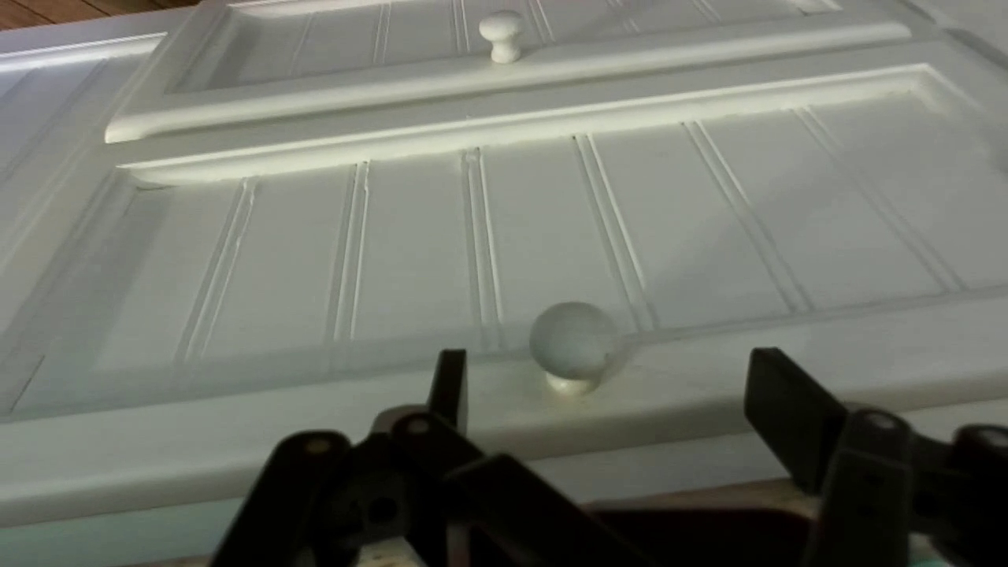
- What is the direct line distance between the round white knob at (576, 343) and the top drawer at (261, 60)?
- roughly 33.7 cm
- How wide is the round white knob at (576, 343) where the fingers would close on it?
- roughly 2.5 cm
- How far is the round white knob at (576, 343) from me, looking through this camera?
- roughly 16.9 cm
